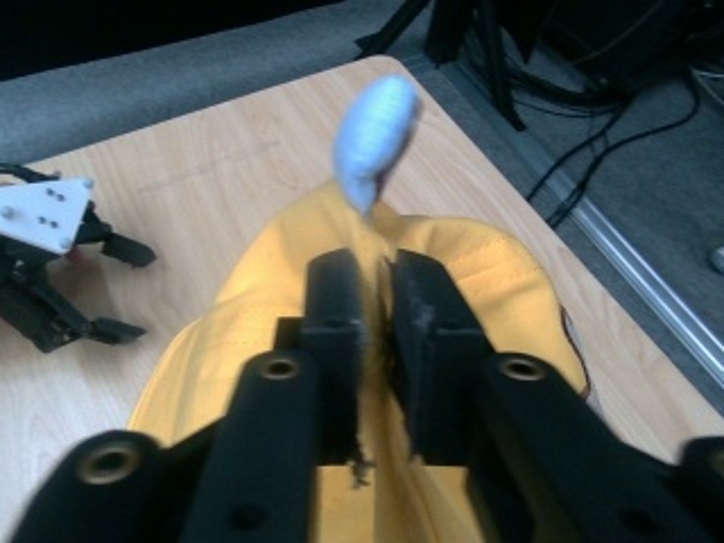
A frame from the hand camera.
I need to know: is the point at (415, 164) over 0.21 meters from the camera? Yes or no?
yes
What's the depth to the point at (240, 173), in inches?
Looks like 19.0 inches.
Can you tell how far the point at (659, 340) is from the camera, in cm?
About 114.7 centimeters.
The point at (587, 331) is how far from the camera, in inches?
It's 17.3 inches away.
